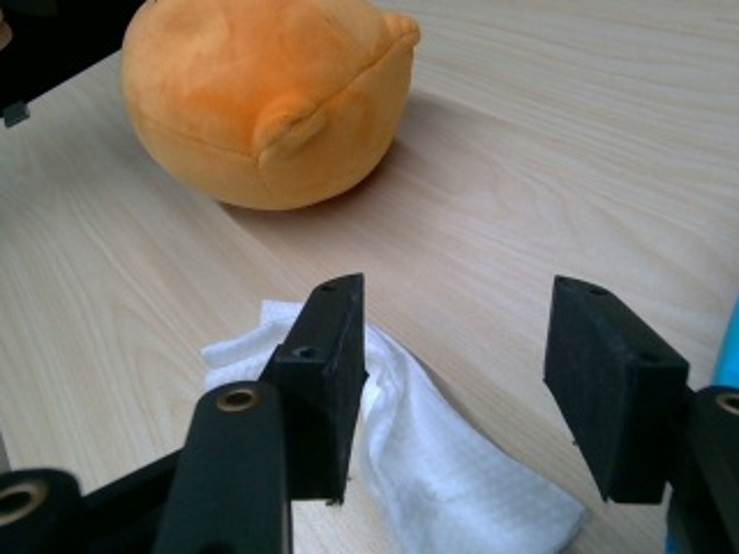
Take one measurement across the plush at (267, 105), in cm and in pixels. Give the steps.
Physical size: about 12.8 cm
Opposite edges: (125, 105), (402, 105)
Size in pixels = 402 - 125 = 277 px
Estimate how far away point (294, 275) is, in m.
0.245
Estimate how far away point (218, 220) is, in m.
0.290
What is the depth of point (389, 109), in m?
0.237
